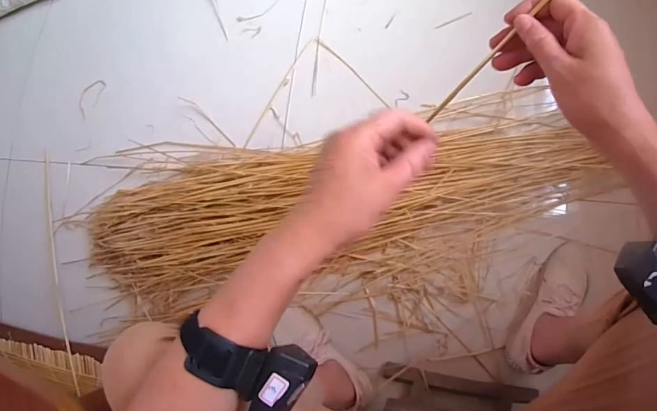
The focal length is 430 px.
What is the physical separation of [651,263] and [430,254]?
48.4 cm

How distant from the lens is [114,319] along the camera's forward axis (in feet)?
2.568

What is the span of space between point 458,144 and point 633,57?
449 mm

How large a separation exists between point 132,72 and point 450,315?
80.6 cm

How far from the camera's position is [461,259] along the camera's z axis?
67.4cm

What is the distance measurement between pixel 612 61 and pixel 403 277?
535 millimetres

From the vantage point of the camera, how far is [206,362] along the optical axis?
276 millimetres

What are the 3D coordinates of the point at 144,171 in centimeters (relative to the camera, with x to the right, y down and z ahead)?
(-36.5, -6.4, 79.3)

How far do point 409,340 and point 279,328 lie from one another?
0.723 ft

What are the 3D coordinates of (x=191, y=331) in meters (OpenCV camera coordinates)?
(-0.100, 0.089, 0.289)

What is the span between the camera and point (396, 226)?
0.690m

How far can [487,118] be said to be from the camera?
0.696 meters

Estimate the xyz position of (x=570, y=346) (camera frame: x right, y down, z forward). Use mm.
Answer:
(320, 196, 490)

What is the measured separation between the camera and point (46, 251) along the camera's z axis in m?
0.766

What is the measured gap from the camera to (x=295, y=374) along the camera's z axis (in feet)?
0.934

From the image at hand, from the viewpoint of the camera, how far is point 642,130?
209 millimetres

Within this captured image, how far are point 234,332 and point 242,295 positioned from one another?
0.089ft

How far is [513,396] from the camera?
0.622m
